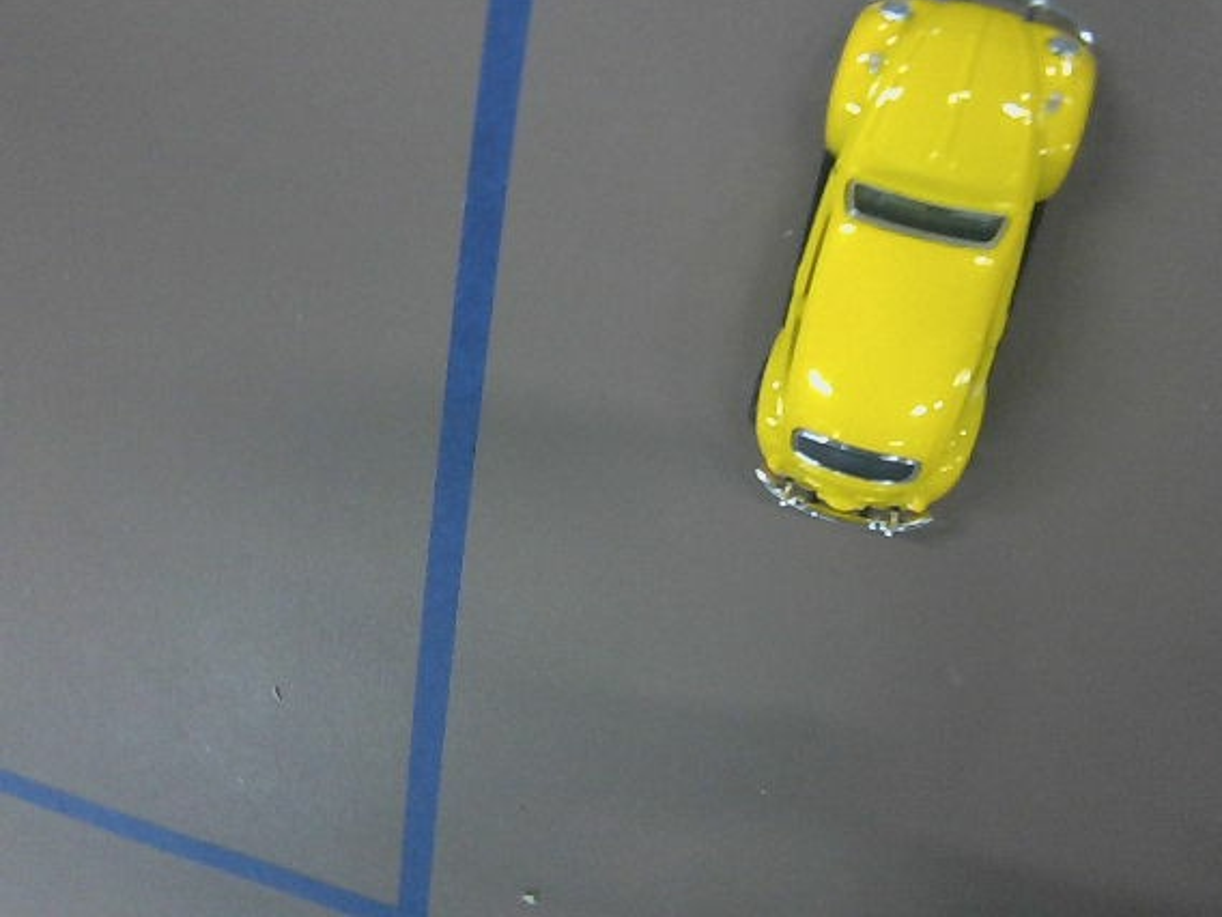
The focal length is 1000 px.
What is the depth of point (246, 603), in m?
0.289
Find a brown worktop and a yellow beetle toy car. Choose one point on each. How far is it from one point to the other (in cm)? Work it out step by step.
Brown worktop: pixel (1119, 700), depth ≈ 24.6 cm
Yellow beetle toy car: pixel (928, 250), depth ≈ 19.2 cm
Difference in the image plane ≈ 11.9 cm
Depth difference = 24.6 − 19.2 = 5.4 cm
Distance = √(difference in the image plane² + depth difference²) = √(11.9² + 5.4²) = 13.1 cm
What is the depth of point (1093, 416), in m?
0.224
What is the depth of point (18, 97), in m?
0.250
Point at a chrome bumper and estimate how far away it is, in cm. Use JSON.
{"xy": [885, 522], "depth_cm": 22.0}
